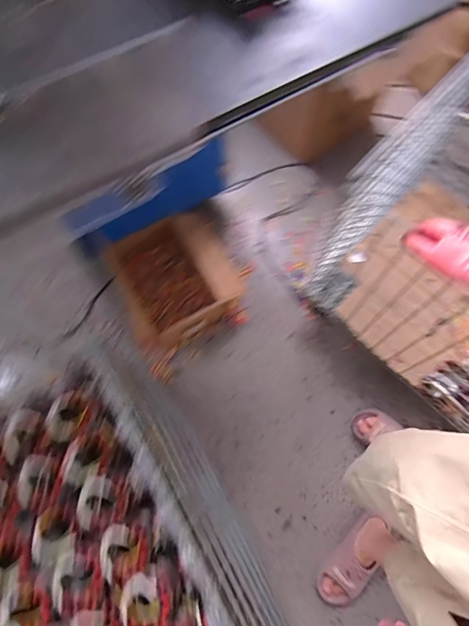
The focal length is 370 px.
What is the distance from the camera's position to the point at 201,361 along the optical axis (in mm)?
1231

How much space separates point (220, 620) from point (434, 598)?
34.3 centimetres

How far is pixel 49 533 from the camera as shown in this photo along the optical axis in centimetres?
65.1

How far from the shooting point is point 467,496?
493 millimetres

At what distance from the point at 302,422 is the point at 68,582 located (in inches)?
27.76

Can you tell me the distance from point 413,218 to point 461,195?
0.189 metres

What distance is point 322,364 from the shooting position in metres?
1.195

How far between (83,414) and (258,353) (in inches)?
22.82

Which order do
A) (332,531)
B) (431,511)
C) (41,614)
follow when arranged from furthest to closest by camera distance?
(332,531) → (41,614) → (431,511)

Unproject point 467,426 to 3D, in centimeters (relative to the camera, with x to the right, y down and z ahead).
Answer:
(59.8, 29.2, 95.7)

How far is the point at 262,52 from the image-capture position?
1.789 feet

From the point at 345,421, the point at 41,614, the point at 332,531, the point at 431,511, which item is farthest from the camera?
the point at 345,421

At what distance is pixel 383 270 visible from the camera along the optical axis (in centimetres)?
117.6

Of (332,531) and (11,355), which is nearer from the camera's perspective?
(332,531)

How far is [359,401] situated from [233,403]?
1.274ft

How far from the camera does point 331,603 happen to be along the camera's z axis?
3.119 feet

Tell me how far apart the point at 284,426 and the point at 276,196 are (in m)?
0.809

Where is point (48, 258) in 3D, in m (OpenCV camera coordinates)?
(-0.576, -0.170, 1.159)

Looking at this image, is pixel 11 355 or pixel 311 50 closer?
pixel 311 50

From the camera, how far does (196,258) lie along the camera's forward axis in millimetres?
1196

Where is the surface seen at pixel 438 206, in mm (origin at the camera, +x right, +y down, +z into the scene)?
(677, -353, 1241)

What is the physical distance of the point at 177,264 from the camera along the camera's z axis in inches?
49.68
